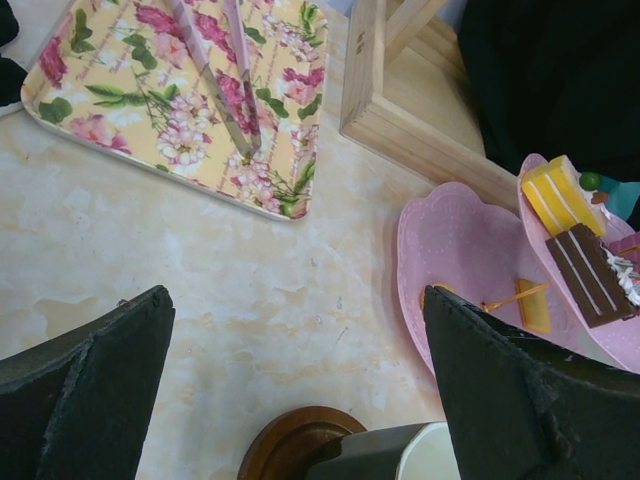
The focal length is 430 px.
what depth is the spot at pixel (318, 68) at Looks like 0.445m.
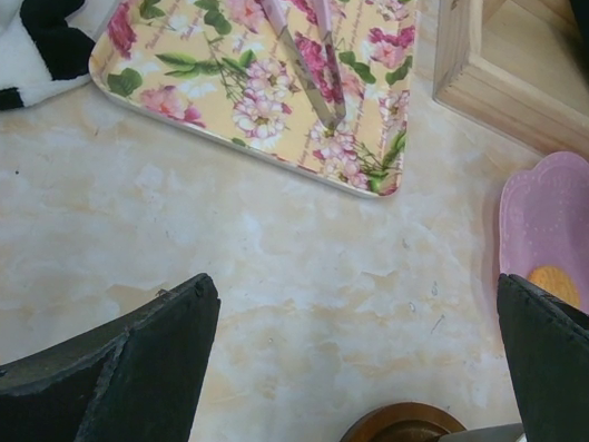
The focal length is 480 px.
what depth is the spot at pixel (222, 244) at Looks like 0.294m.
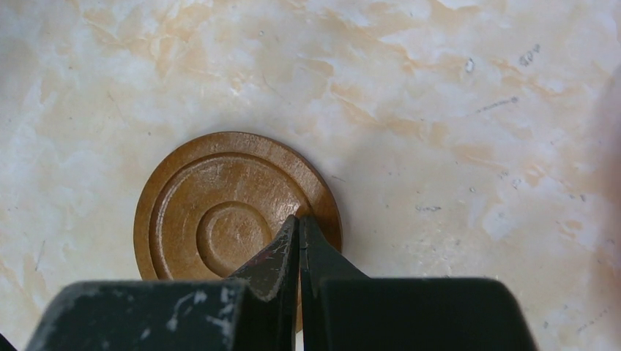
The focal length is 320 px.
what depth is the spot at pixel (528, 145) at Looks like 0.143m.
